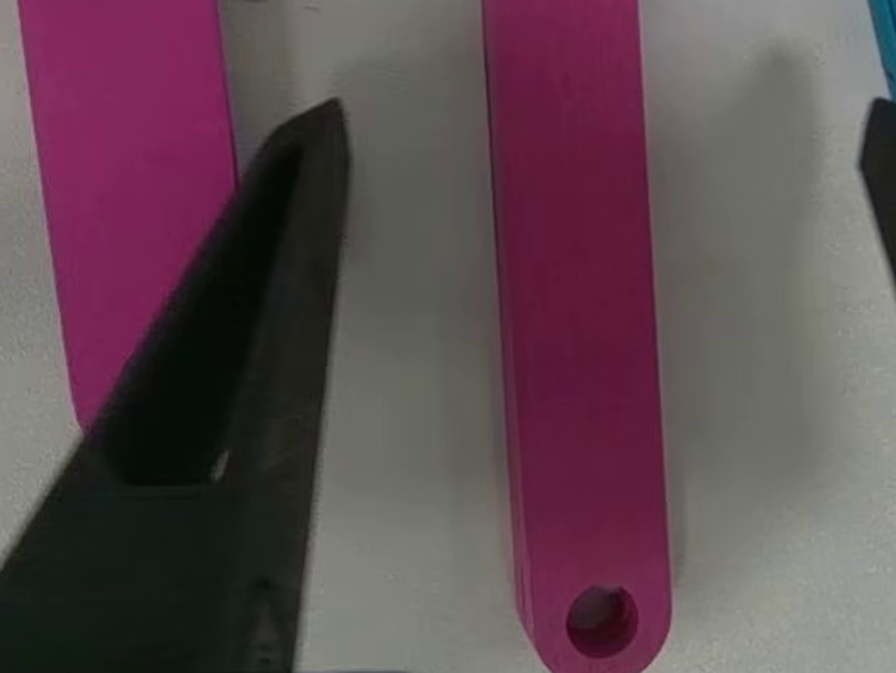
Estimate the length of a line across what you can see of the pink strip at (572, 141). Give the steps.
True size ≈ 1.9 cm
Endpoints: (489, 146), (646, 137)
Size in the image = √((646 − 489)² + (146 − 137)²) = 157 px
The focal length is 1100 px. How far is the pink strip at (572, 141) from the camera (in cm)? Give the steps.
Distance = focal length × true size / size in the image = 1100 × 1.9 / 157 = 13.3 cm
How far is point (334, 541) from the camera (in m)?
0.130
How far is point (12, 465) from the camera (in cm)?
12.2
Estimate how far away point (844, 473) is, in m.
0.145
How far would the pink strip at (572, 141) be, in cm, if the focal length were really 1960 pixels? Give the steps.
Distance = focal length × true size / size in the image = 1960 × 1.9 / 157 = 23.7 cm
